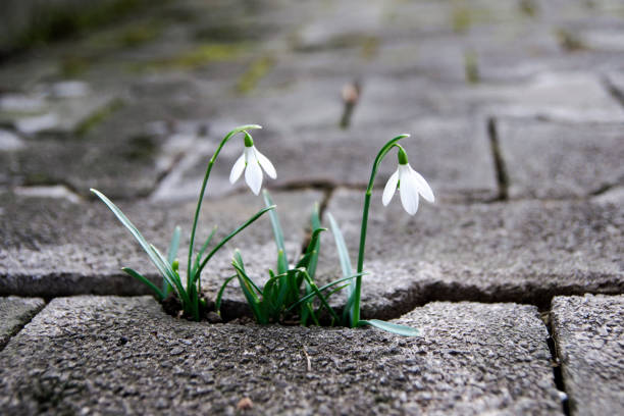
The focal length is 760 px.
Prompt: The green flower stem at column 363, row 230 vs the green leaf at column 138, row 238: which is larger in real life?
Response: green flower stem

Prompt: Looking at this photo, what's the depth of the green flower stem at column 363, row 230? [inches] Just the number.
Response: 13.3

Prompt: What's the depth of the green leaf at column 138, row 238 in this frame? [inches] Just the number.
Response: 14.1

